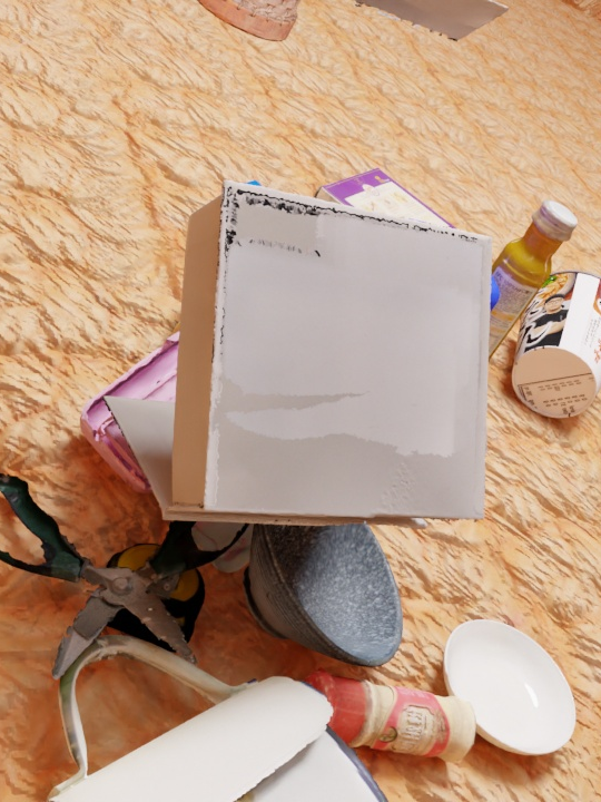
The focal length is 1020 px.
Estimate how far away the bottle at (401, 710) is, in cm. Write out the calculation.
Opposite edges: (306, 682), (474, 712)
True size ≈ 10.3 cm
Apparent size = √((474 - 306)² + (712 - 682)²) = 171 px
Depth = focal length × true size / apparent size = 1020 × 10.3 / 171 = 61.4 cm
